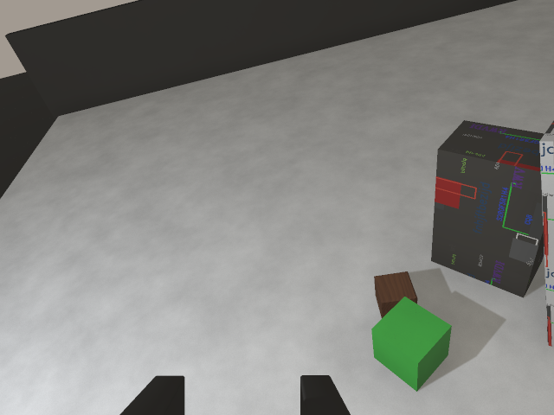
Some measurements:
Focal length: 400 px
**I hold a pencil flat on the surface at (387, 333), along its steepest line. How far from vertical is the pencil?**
89 degrees

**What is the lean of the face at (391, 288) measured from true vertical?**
90 degrees

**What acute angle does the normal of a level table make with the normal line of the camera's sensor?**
52 degrees

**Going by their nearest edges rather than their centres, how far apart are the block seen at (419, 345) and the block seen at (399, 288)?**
0.6 cm

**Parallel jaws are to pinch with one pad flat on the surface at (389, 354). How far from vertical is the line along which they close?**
90 degrees

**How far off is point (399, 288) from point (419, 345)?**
6.5 cm

